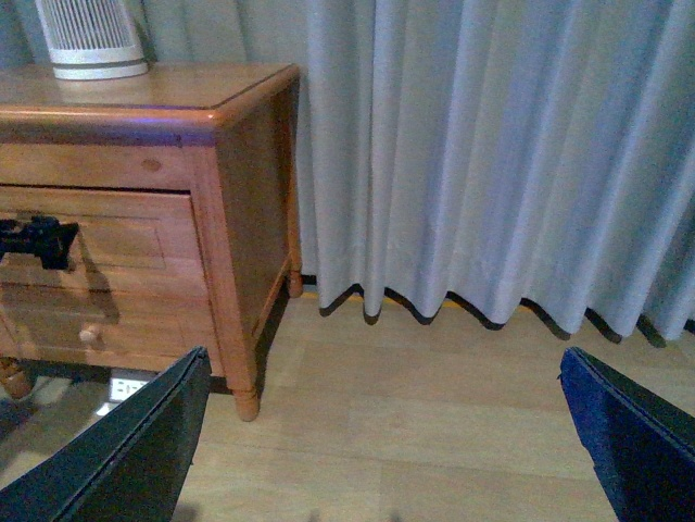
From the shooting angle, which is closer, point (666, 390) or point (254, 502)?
point (254, 502)

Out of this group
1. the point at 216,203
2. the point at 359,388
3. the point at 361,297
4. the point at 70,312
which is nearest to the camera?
the point at 216,203

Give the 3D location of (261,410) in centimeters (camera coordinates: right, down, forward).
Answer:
(-15.1, 25.1, 75.2)

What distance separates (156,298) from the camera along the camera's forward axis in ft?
1.90

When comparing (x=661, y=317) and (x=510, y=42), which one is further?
(x=661, y=317)

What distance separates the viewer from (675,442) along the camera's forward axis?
2.77 inches

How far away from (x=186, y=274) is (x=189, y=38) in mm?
462

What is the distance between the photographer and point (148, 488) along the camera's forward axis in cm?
7.6

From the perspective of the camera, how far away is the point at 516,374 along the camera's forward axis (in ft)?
2.72

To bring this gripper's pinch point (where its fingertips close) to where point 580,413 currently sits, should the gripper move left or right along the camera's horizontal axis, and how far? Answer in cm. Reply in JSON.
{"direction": "right", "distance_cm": 4.3}

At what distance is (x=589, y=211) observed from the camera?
786 millimetres

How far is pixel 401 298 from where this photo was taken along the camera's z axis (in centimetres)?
105.3

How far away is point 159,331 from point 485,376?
0.58 meters

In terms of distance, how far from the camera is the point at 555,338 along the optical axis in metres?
0.92

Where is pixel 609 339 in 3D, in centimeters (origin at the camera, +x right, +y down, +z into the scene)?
(56.7, 15.9, 92.9)

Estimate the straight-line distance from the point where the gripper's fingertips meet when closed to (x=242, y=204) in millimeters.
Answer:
491

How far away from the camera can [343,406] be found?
0.76 metres

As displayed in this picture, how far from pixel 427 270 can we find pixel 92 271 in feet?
1.97

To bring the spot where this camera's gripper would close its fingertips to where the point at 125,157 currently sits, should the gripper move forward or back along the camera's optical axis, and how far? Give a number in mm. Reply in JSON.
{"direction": "forward", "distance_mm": 377}

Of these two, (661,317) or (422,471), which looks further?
(661,317)

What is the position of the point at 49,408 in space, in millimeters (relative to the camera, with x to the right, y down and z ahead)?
(-523, 249, 750)

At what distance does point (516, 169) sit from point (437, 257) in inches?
8.61

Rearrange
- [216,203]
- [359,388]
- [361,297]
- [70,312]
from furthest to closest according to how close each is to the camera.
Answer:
[361,297] → [359,388] → [70,312] → [216,203]

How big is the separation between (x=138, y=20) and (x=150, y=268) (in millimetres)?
475

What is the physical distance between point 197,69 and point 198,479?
63.6cm

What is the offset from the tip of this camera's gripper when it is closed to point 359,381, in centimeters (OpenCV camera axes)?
(1.5, 19.3, 71.3)

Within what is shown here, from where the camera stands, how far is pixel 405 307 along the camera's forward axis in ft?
3.32
